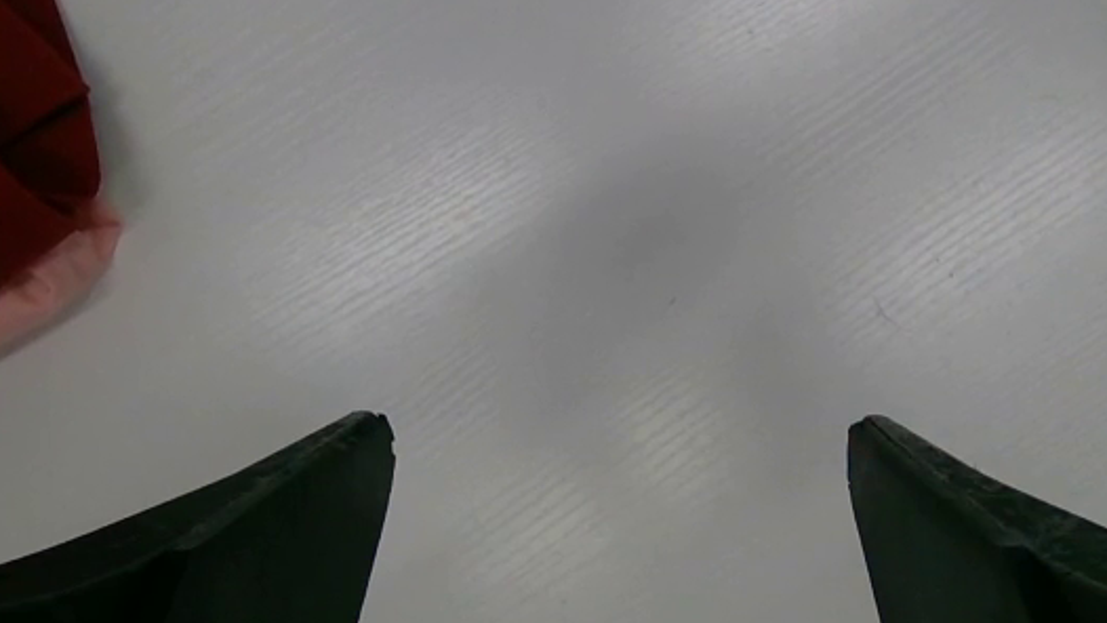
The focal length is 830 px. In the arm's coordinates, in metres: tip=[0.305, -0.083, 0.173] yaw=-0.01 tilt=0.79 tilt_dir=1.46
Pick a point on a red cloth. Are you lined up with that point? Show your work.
Red cloth: pixel (36, 156)
Going straight down, the gripper lands at: (593, 333)
Gap right in the picture ~ -0.174 m
Gap up in the picture ~ 0.062 m
Picture right, in the arm's axes = (cos(yaw), sin(yaw)) = (cos(-0.01), sin(-0.01)) = (1.000, -0.010)
Picture up, in the arm's axes = (-sin(yaw), cos(yaw)) = (0.010, 1.000)
Move = gap right * picture right + gap up * picture up = -0.174 * (1.000, -0.010) + 0.062 * (0.010, 1.000) = (-0.173, 0.064) m
Goal = tip + move = (0.305, -0.083) + (-0.173, 0.064) = (0.132, -0.019) m
Length of the move = sqrt((-0.173)**2 + 0.064**2) = 0.184 m
Lined up (within 0.02 m)? 0.184 >= 0.02, so no
